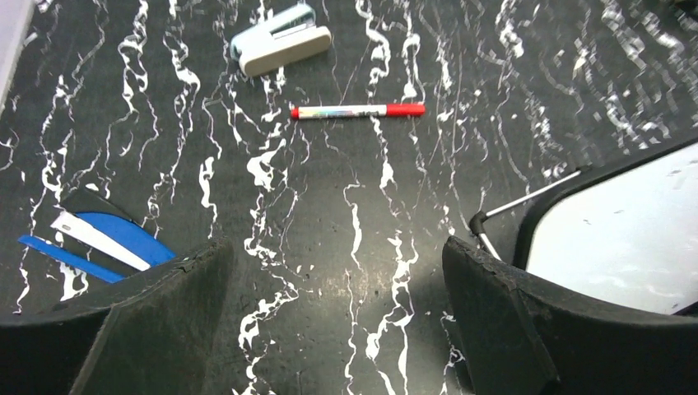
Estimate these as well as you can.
sideways offset the marker at (391, 110) vs gripper
Use centimeters.
5.4 centimeters to the right.
What's the forward offset of the marker at (391, 110) from the fingertips along the tool axis? Use centimeters.
23.4 centimeters.
